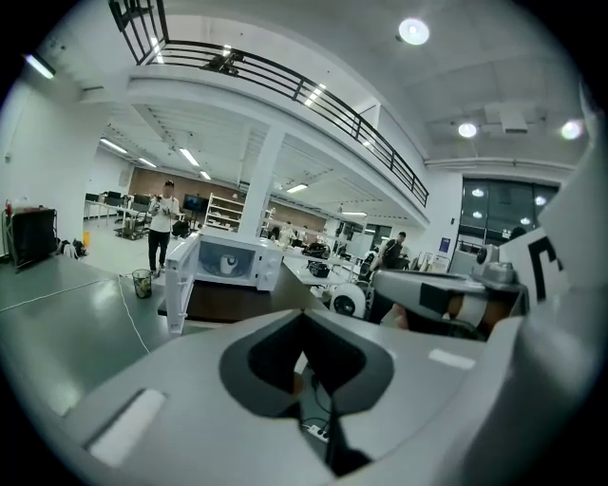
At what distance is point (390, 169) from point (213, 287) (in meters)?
3.838

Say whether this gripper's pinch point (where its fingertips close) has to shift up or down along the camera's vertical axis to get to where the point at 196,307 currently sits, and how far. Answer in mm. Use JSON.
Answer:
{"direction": "down", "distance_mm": 183}

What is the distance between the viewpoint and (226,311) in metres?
0.485

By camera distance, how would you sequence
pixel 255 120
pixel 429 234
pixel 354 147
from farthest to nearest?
pixel 429 234 → pixel 354 147 → pixel 255 120

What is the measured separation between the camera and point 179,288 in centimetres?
29.7

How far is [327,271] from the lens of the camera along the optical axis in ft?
8.691

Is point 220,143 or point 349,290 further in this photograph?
point 220,143

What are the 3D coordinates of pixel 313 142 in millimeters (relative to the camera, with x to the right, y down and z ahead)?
(145, -1388, 1733)

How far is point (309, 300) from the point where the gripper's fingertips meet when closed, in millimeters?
735

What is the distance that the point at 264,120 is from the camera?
1407 millimetres

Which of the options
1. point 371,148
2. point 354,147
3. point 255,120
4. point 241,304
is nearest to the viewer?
point 241,304

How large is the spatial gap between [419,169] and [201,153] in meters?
6.784

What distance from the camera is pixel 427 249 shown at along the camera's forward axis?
3.843 m

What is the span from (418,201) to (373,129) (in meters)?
2.272

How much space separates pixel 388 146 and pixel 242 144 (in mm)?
3109

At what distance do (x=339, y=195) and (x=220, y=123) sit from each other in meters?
3.683

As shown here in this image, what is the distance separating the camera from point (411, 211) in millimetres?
3240

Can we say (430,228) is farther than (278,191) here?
Yes

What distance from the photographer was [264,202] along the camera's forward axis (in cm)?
170.7

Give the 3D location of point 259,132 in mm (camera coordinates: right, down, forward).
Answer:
(-725, -1896, 2031)

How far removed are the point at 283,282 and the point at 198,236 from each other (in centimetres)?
60.2

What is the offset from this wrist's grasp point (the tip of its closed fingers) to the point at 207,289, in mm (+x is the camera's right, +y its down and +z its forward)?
(-440, 159, 459)

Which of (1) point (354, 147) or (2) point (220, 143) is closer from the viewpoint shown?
(1) point (354, 147)

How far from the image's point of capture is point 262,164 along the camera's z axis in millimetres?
1547

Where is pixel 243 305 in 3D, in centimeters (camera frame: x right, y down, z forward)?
(-25.3, 26.7, 56.5)

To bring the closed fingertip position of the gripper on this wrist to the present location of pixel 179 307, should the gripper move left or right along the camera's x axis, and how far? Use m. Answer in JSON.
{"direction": "left", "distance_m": 0.351}

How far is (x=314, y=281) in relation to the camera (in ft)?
7.853
